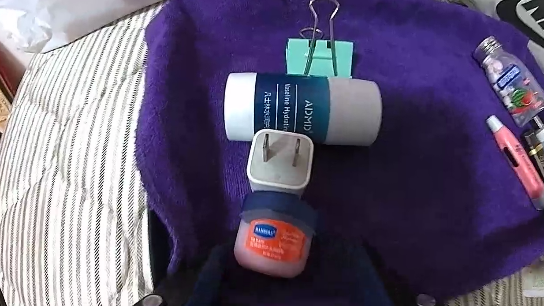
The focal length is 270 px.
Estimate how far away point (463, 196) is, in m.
0.15
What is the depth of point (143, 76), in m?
0.16
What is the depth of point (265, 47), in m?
0.17
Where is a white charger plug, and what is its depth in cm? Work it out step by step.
Position in the image: (281, 156)
Edges: (248, 158), (311, 165)
Size in pixels = √((311 − 248)² + (165 − 158)²) = 63 px
Actual size ≈ 2.7 cm
Distance = focal length × actual size / size in pixels = 270 × 2.7 / 63 = 11.6 cm
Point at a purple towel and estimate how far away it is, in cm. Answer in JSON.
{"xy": [435, 196], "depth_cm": 14.6}
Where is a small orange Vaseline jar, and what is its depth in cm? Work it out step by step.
Position in the image: (276, 228)
Edges: (267, 274), (283, 193)
Size in pixels = √((283 − 267)² + (274 − 193)²) = 83 px
Actual size ≈ 3.6 cm
Distance = focal length × actual size / size in pixels = 270 × 3.6 / 83 = 11.7 cm
